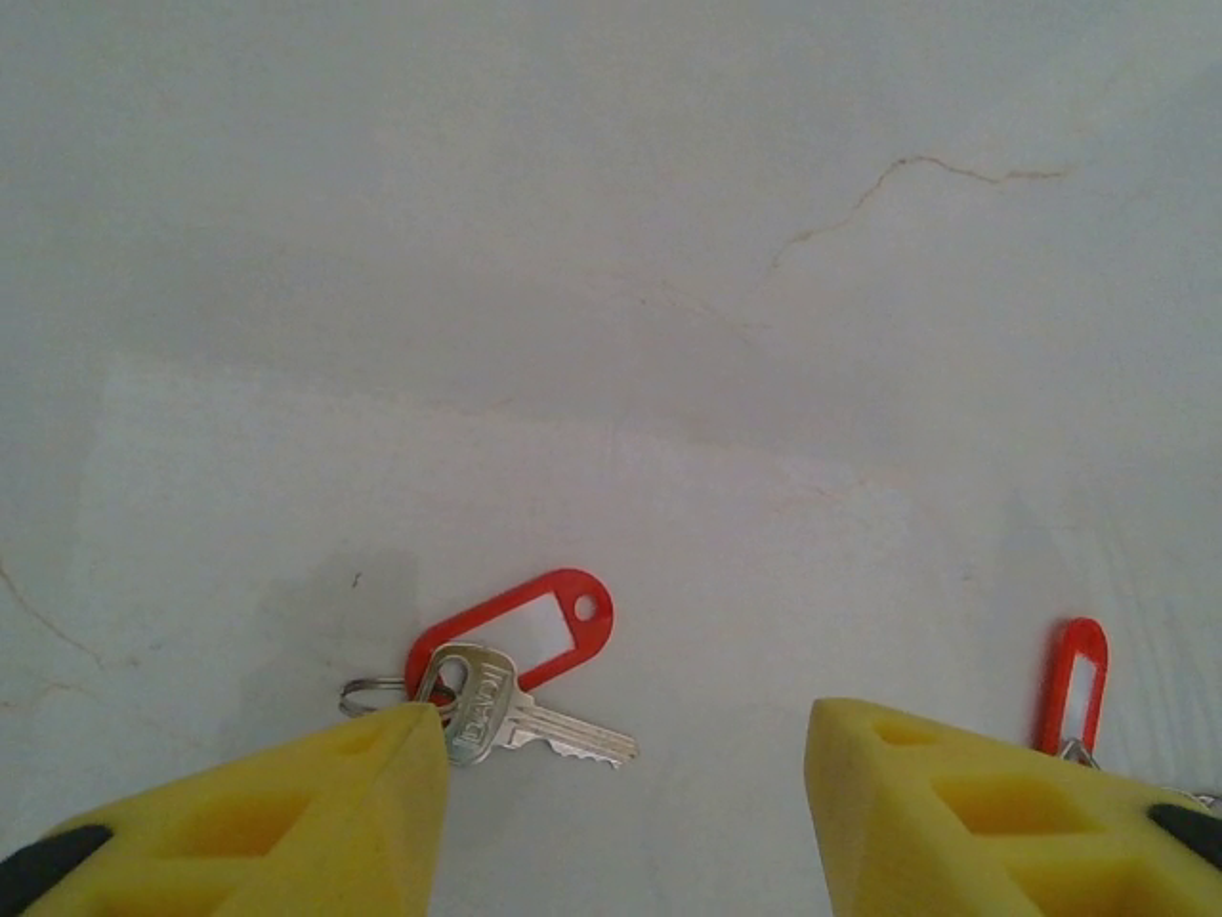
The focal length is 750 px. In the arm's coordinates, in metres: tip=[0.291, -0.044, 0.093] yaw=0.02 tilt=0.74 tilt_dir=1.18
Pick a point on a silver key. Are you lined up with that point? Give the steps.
Silver key: at (493, 715)
Where the gripper would land if it went straight down: (503, 689)
Error right in the image: about -0.001 m
Error up in the image: about -0.006 m
Image right, in the arm's axes = (cos(yaw), sin(yaw)) = (cos(0.02), sin(0.02)) = (1.000, 0.020)
Image up, in the arm's axes = (-sin(yaw), cos(yaw)) = (-0.020, 1.000)
Move = error right * image right + error up * image up = -0.001 * (1.000, 0.020) + (-0.006) * (-0.020, 1.000) = (-0.001, -0.006) m
Target = tip + move = (0.291, -0.044) + (-0.001, -0.006) = (0.290, -0.050) m
Distance to move = sqrt((-0.001)^2 + (-0.006)^2) = 0.006 m
Lined up (within 0.02 m)? 0.006 < 0.02, so yes
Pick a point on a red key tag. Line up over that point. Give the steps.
Red key tag: at (554, 621)
Where the gripper would land if it went straight down: (503, 689)
Error right in the image: about 0.012 m
Error up in the image: about 0.014 m
Image right, in the arm's axes = (cos(yaw), sin(yaw)) = (cos(0.02), sin(0.02)) = (1.000, 0.020)
Image up, in the arm's axes = (-sin(yaw), cos(yaw)) = (-0.020, 1.000)
Move = error right * image right + error up * image up = 0.012 * (1.000, 0.020) + 0.014 * (-0.020, 1.000) = (0.012, 0.014) m
Target = tip + move = (0.291, -0.044) + (0.012, 0.014) = (0.303, -0.030) m
Distance to move = sqrt(0.012^2 + 0.014^2) = 0.018 m
Lined up before the move (within 0.02 m)? 0.018 < 0.02, so yes
